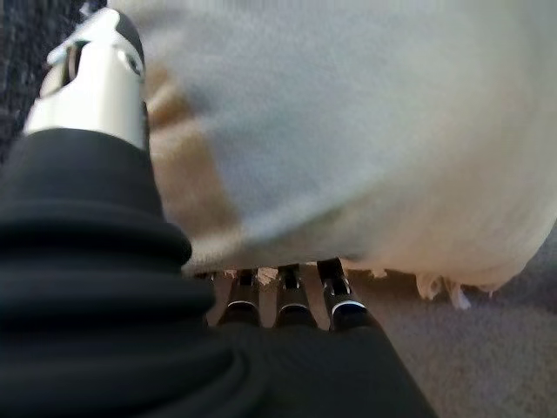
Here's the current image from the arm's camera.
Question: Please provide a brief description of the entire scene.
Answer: A black robotic hand with a white section on its thumb is positioned close to a large, pale, soft item with a tan band. Frayed strands are visible along the lower edge of the item, and a greyish surface lies beneath it. The image is somewhat blurred.

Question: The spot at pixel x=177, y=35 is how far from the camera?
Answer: Around 0.098 m.

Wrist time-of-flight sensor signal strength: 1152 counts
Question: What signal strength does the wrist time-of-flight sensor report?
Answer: The wrist time-of-flight sensor reports a signal strength of 1152 counts.

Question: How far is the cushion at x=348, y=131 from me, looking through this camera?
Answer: 0.101 m or so.

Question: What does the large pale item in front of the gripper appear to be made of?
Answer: Soft woven fabric

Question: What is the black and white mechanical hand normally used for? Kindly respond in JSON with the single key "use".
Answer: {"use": "grasping and holding objects"}

